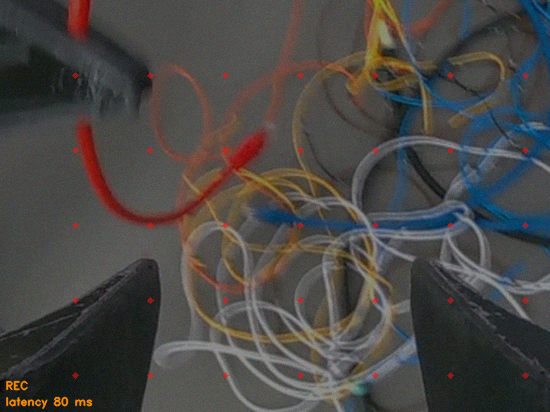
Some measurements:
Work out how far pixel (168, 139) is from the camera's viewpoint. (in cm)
Estimated at 48.8 cm.
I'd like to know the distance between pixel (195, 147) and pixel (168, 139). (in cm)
Looks like 2.8 cm.
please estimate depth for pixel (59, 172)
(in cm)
It's 51.1 cm away.
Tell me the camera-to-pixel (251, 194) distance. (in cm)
Pixel (251, 194) sits about 44.9 cm away.
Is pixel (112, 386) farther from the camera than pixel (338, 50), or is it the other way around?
My answer is pixel (338, 50).
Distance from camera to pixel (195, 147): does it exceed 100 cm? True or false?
False.
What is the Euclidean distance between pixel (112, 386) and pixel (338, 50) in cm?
Best guess: 39.9 cm.
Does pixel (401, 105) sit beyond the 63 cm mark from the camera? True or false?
False.
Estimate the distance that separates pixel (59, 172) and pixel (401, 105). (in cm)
Roughly 29.9 cm in a straight line.
